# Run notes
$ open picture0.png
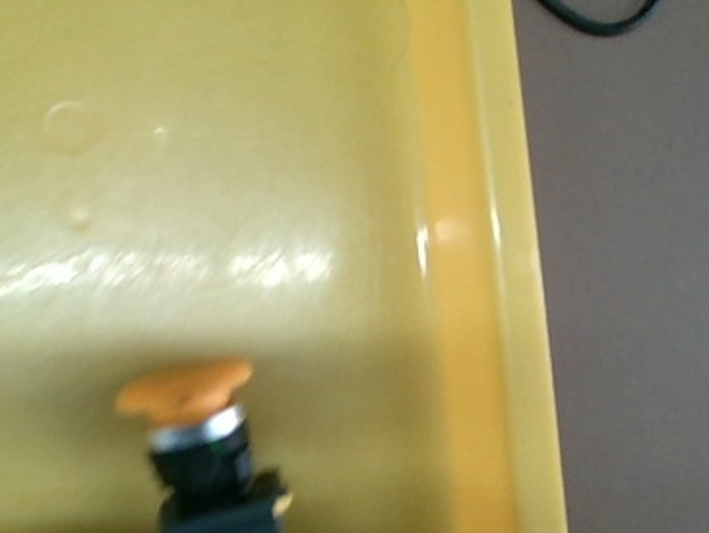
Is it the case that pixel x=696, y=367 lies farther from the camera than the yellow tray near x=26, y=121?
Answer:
Yes
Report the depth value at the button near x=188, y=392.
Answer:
Maybe 20.3 centimeters.
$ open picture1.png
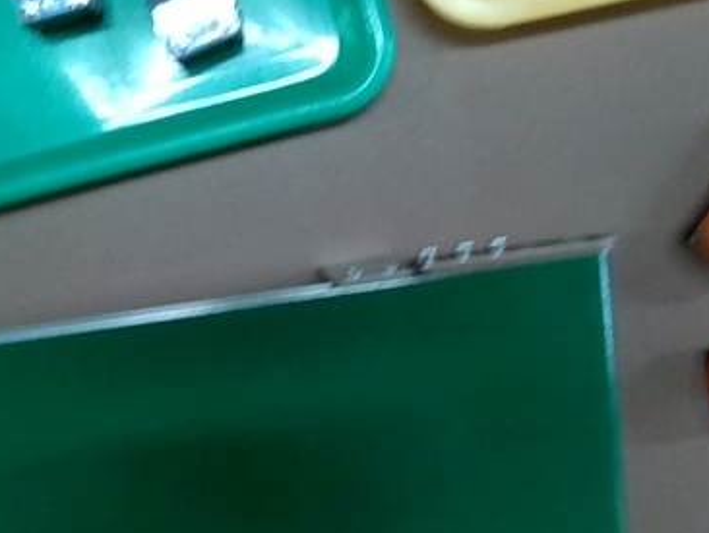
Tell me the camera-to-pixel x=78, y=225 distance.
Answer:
That's 35.6 centimeters.
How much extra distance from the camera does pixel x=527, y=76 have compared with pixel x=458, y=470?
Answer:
It's 5.4 centimeters farther away.
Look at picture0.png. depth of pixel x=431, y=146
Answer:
The depth is 24.8 centimeters.
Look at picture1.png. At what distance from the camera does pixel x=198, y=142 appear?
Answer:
Roughly 33.6 centimeters from the viewpoint.
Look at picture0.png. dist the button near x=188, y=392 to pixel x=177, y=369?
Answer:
Best guess: 2.1 centimeters.
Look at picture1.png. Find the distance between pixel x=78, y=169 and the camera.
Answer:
Somewhere near 33.1 centimeters.
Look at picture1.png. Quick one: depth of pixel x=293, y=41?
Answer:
The camera is 35.5 centimeters from pixel x=293, y=41.
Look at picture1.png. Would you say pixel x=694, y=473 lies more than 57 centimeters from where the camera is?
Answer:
No
